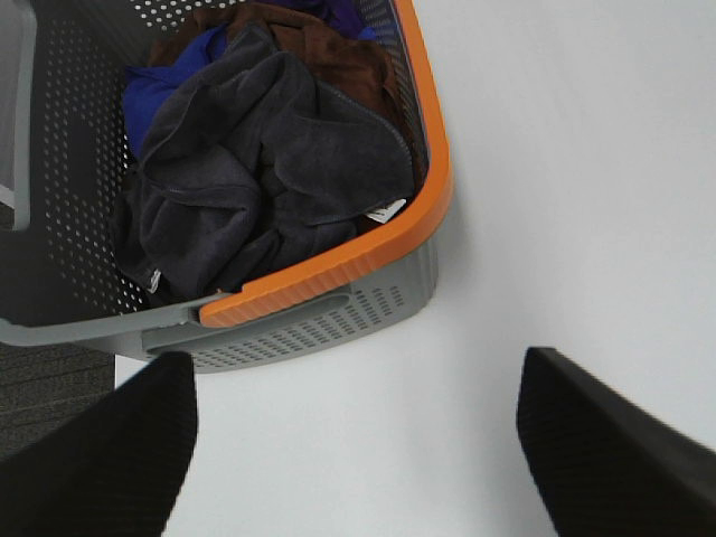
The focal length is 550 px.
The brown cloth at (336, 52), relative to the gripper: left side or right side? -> Left.
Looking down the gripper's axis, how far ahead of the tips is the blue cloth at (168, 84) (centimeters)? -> Around 40 cm.
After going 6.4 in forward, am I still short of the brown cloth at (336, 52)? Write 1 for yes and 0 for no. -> 1
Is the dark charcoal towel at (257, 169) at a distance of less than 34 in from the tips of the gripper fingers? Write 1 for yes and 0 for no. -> 1
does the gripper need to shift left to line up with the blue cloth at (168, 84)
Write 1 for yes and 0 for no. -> 1
